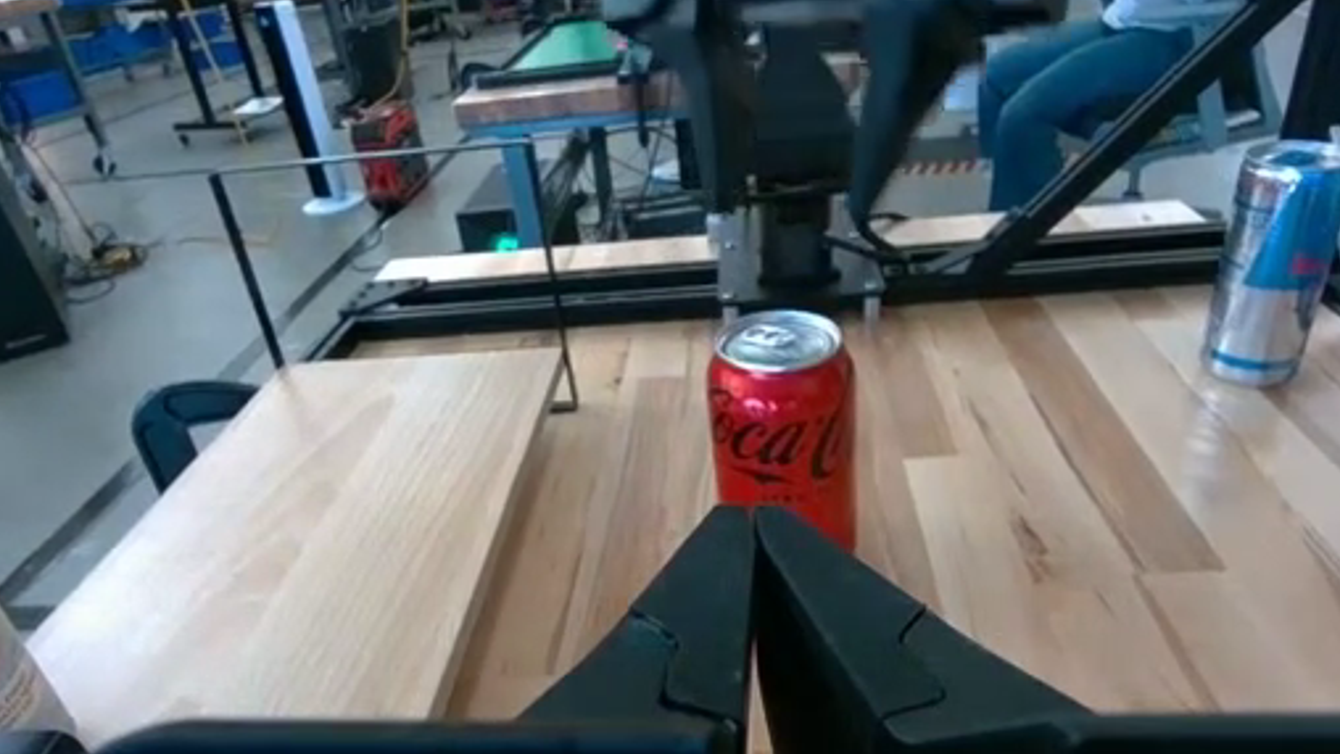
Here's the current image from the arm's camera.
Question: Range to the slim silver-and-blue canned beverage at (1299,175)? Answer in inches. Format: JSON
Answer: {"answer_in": 17.7}

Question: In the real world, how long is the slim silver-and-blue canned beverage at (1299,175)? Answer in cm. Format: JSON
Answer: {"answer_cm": 13.8}

